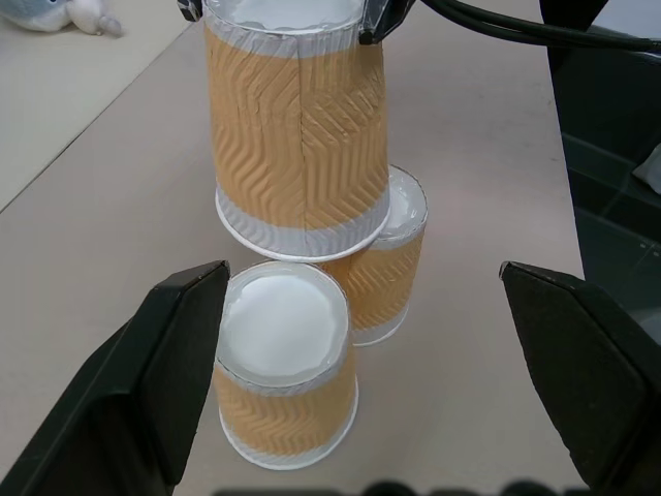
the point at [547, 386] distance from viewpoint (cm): 8.1
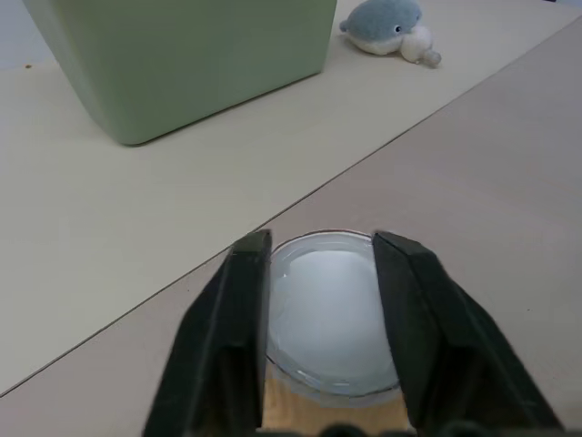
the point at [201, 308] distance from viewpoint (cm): 7.0
